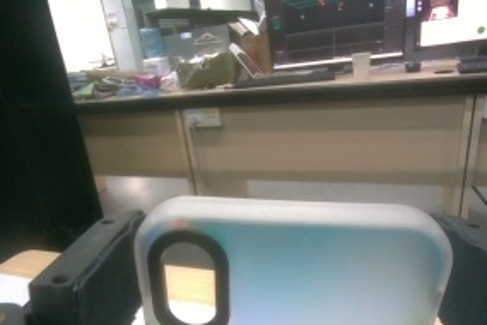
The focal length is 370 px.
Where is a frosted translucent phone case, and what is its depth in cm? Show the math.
Pixel: (334, 269)
Edges: (144, 303), (438, 303)
Span in the image = 438 - 144 = 294 px
True span ~ 6.5 cm
Depth = focal length * true span / span in the image = 370 * 6.5 / 294 = 8.2 cm
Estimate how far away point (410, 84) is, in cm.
101.0
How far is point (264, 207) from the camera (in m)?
0.076
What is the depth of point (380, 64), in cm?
164.2
